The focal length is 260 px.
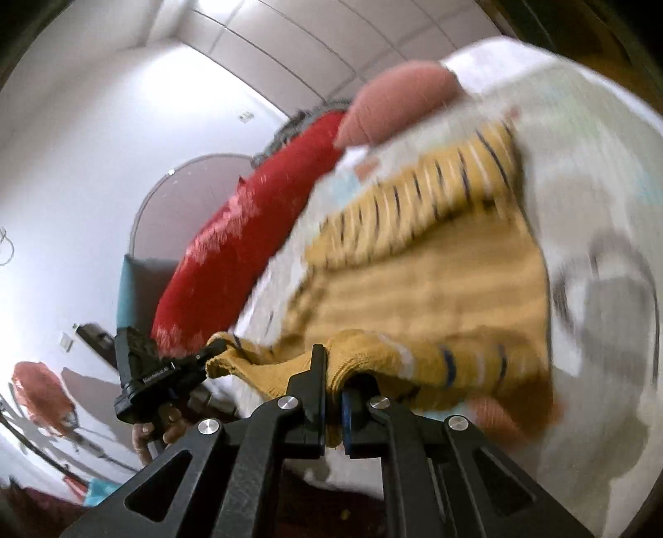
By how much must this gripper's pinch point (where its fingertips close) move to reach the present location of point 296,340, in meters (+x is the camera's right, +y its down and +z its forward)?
(-0.046, 0.048, 0.240)

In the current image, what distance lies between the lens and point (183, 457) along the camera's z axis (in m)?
0.054

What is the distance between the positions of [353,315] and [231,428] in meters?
0.249

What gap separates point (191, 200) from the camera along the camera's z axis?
1431 mm

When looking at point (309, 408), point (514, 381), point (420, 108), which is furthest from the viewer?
point (420, 108)

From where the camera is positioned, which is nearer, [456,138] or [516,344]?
[516,344]

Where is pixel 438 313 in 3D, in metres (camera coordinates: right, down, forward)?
(0.104, 0.027, 0.220)

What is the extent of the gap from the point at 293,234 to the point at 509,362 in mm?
652

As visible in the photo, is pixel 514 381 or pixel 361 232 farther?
pixel 361 232

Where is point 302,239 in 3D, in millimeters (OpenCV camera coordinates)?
(-61, -111, 633)

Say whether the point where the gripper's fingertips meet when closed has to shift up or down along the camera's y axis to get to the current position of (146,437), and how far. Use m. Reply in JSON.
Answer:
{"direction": "down", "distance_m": 0.153}

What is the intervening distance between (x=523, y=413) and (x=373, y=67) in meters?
2.310

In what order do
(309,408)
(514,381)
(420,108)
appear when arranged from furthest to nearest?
(420,108)
(514,381)
(309,408)

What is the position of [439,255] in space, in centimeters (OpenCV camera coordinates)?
(12.2, -3.1, 25.5)

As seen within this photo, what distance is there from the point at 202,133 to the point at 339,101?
1118 mm

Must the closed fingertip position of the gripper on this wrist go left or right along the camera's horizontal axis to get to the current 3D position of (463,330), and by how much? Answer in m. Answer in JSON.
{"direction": "right", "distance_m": 0.113}

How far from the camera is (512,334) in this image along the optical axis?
0.488 ft

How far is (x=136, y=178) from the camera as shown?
124.4 cm

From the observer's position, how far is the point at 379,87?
53.5cm

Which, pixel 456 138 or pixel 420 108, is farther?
pixel 420 108

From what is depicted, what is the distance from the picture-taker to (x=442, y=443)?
0.062 m

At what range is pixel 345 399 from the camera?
8.5 cm

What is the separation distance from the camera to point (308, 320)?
1.249 ft

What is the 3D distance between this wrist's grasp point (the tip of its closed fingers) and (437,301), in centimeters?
14.4

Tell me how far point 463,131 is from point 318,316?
42.9 centimetres

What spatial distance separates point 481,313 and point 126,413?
1.266ft

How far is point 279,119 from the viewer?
2.070m
